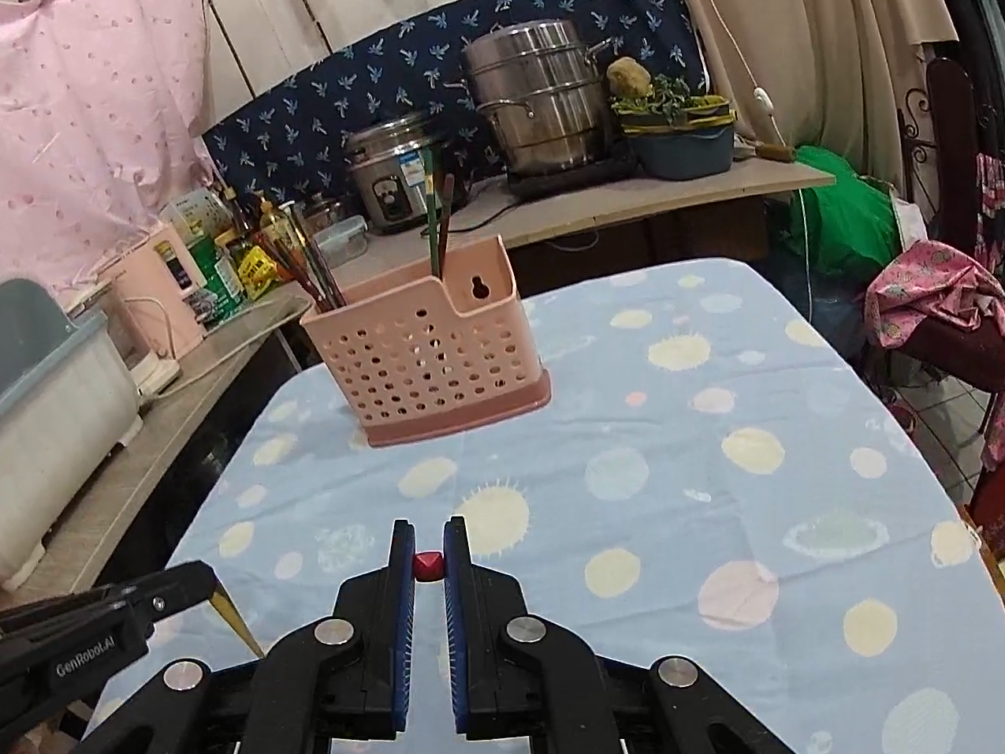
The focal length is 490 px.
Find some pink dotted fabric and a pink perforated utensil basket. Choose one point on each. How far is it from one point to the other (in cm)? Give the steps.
Pink dotted fabric: pixel (71, 143), depth ≈ 76.3 cm
Pink perforated utensil basket: pixel (426, 357), depth ≈ 41.4 cm
Gap in the image plane ≈ 100.7 cm
Depth gap = 76.3 − 41.4 = 34.9 cm
Distance = √(gap in the image plane² + depth gap²) = √(100.7² + 34.9²) = 106.6 cm
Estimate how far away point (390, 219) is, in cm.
106.5
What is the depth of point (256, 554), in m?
0.42
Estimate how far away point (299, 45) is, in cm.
112.3
